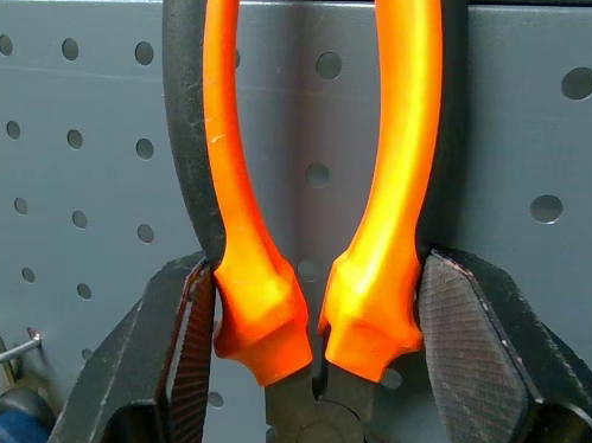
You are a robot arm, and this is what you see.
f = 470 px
In terms of distance to the camera, between the surface at 153,328 and the surface at 343,88 the larger belongs to the surface at 343,88.
Looking through the camera, the surface at 147,235 is about 13.4 cm away.
From the lens, the surface at 529,316 is about 7.1 cm away.
The surface at 252,261 lies at roughly 8.5 cm from the camera.
